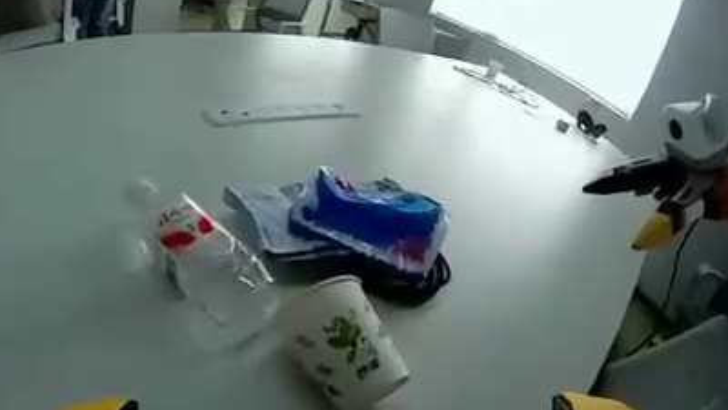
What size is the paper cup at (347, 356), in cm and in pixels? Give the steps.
Actual span: about 8.5 cm
Opposite edges: (309, 288), (372, 401)
Span in the image = sqrt((372 - 309)^2 + (401 - 288)^2) = 129 px
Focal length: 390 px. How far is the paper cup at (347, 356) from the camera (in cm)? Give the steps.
Depth = focal length * actual span / span in the image = 390 * 8.5 / 129 = 25.7 cm
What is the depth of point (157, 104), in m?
0.527
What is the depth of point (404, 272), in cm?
33.5
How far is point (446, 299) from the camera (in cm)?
37.5
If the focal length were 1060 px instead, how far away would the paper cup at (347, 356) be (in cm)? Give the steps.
Depth = focal length * actual span / span in the image = 1060 * 8.5 / 129 = 69.8 cm
